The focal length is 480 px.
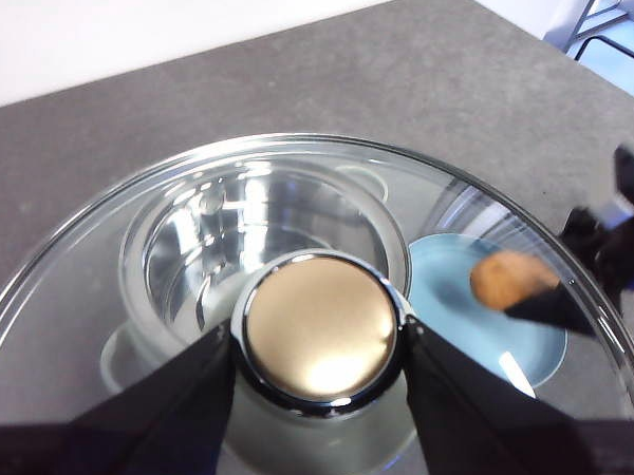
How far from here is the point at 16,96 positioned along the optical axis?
0.677 meters

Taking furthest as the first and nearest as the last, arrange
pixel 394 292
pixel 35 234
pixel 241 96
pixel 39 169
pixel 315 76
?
pixel 315 76 → pixel 241 96 → pixel 39 169 → pixel 35 234 → pixel 394 292

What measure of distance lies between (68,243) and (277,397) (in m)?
0.109

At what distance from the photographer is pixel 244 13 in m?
0.814

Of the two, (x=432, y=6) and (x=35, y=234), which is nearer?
(x=35, y=234)

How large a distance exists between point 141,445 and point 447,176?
158 mm

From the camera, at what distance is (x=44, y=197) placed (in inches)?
22.90

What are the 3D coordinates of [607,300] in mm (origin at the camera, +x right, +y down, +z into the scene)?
(102, 22, 169)

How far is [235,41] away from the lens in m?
0.841

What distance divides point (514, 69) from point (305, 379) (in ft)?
3.042

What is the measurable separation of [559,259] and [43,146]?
2.145ft

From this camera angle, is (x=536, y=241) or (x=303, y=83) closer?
(x=536, y=241)

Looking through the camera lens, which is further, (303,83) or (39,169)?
(303,83)

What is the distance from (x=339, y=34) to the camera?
2.924 ft

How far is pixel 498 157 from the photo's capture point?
72.1 centimetres

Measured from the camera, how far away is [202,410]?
0.099 meters

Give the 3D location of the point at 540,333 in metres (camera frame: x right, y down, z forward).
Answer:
(0.245, 0.105, 0.528)

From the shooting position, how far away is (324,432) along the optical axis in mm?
113

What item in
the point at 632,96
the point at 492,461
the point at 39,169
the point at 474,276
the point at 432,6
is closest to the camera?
the point at 492,461

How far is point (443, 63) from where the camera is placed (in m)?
0.867

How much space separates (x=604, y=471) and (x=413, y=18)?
3.401ft

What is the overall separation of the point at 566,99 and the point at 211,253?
83.2 cm

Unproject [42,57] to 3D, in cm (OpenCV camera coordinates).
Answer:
(-37.7, -24.8, 66.4)
